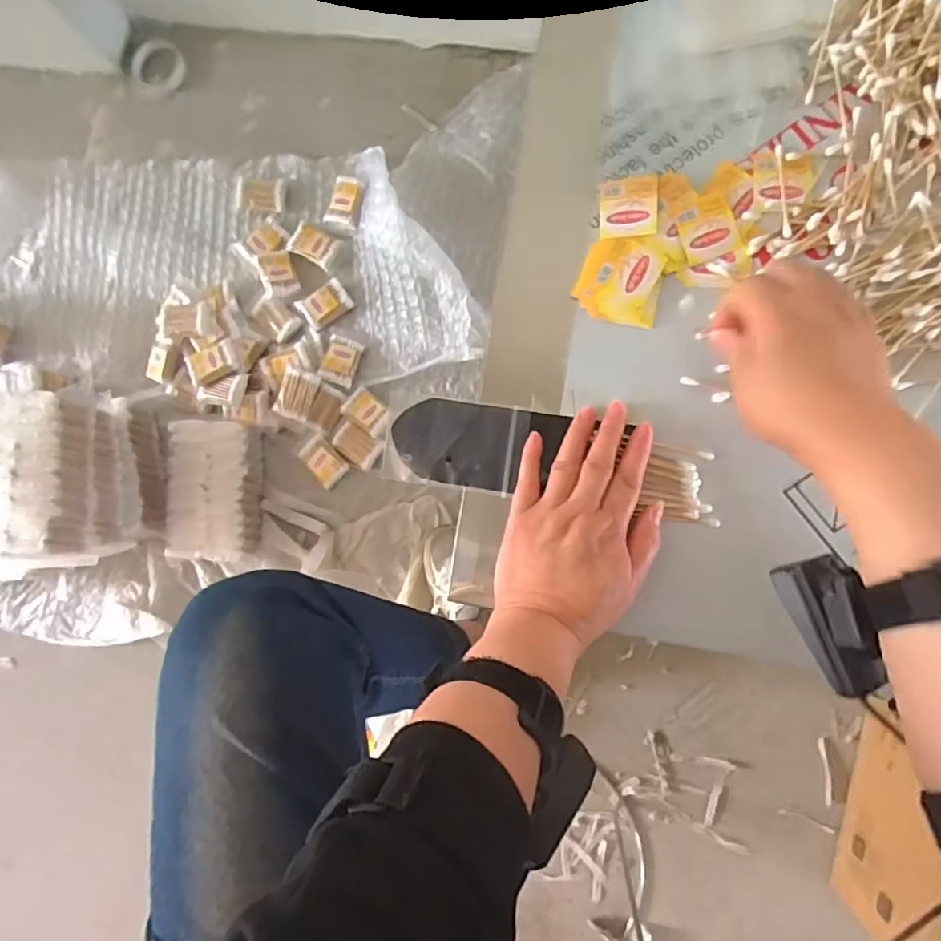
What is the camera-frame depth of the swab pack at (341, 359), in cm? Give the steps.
Edges: (348, 338), (332, 383)
Real size parallel to the image plane ~ 7.5 cm
Size in the image = sqrt((348 - 332)**2 + (383 - 338)**2) = 48 px
Focal length ~ 580 px
Depth = focal length * real size / size in the image = 580 * 7.5 / 48 = 90.6 cm
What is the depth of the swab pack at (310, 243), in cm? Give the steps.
Edges: (293, 233), (337, 256)
Real size parallel to the image plane ~ 7.9 cm
Size in the image = sqrt((337 - 293)**2 + (256 - 233)**2) = 50 px
Depth = focal length * real size / size in the image = 580 * 7.9 / 50 = 91.6 cm
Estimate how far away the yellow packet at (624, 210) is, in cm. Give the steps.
Edges: (629, 176), (629, 237)
Real size parallel to the image plane ~ 4.4 cm
Size in the image = 237 - 176 = 61 px
Depth = focal length * real size / size in the image = 580 * 4.4 / 61 = 41.8 cm
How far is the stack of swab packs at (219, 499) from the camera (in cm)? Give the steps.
Edges: (213, 420), (213, 562)
Real size parallel to the image plane ~ 21.3 cm
Size in the image = 562 - 420 = 142 px
Depth = focal length * real size / size in the image = 580 * 21.3 / 142 = 87.0 cm
